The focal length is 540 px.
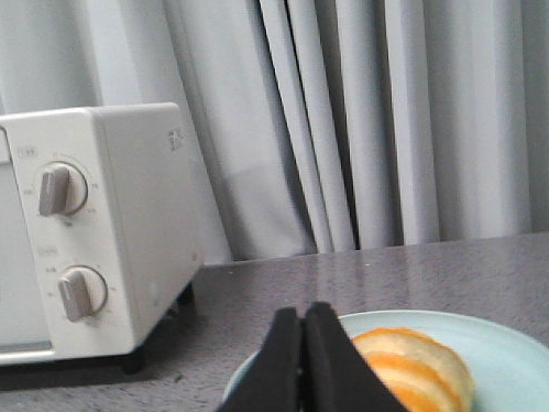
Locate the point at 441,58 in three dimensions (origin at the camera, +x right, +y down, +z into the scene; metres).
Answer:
(0.207, -0.182, 0.656)

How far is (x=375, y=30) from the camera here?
25.84 inches

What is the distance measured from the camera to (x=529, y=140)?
670mm

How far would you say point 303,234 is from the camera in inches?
28.15

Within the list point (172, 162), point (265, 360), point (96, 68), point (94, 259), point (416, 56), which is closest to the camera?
point (265, 360)

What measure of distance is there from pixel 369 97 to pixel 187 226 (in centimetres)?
27.9

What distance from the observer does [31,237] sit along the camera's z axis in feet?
1.309

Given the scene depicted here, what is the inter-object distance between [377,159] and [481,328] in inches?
13.14

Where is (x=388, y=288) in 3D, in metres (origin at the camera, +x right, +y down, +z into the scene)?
(0.117, 0.084, 0.544)

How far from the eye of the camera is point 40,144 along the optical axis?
0.387 m

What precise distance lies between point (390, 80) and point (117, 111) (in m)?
0.372

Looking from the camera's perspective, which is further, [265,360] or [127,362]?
[127,362]

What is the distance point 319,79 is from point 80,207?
372 mm

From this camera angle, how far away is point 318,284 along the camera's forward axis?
577 millimetres

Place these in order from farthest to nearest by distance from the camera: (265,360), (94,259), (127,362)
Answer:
(127,362) > (94,259) > (265,360)

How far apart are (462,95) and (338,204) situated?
0.204m

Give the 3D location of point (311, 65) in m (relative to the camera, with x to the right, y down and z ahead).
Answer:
(0.046, -0.174, 0.663)

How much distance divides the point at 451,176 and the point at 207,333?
381 mm

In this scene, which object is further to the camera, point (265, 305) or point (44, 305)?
point (265, 305)

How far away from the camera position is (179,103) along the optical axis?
27.77 inches

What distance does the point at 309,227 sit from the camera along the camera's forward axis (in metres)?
0.718

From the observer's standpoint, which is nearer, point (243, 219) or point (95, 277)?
point (95, 277)

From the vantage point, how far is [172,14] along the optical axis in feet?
2.293
